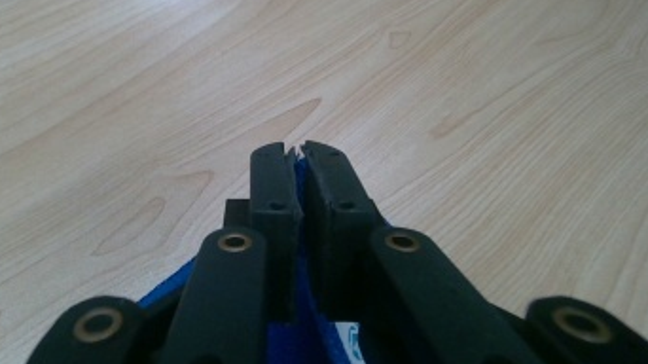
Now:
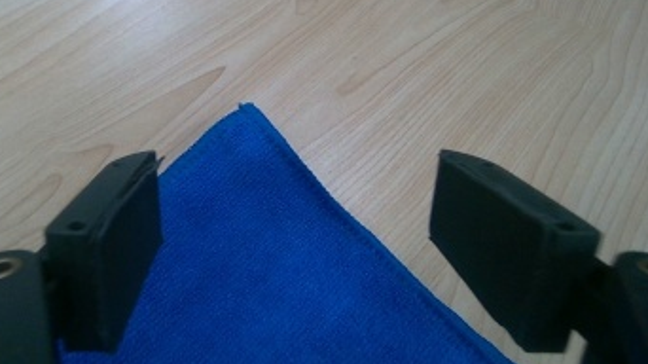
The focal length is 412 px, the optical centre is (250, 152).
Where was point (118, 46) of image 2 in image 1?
[217, 69]
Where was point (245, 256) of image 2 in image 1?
hidden
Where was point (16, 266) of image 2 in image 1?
on the gripper
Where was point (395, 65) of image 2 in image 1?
[489, 109]
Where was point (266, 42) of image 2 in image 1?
[360, 76]
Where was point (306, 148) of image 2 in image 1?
[399, 192]
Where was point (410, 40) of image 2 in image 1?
[504, 84]
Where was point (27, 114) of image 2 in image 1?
[131, 133]
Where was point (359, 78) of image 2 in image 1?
[453, 121]
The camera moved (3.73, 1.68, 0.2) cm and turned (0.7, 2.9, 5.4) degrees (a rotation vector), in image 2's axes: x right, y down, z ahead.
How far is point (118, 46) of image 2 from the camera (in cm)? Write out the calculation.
Same point in image 1: (217, 69)
Lens distortion: small
Corrected for the turn = (217, 69) rotated by (-0.7, -2.9, -5.4) degrees = (189, 78)
Parallax in x = 189 - 118 = 71 px
Pixels from centre = 189 - 250 = -61 px
Depth = (focal length * move right - pixels from centre * move ahead) / parallax = (412 * 3.73 - (-61) * 0.2) / 71 = (1536.76 - (-12.2)) / 71 = 1548.96 / 71 = 21.8 cm
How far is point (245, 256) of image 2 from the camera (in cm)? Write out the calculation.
Same point in image 1: hidden, so can't triangulate
Depth: about 16.5 cm
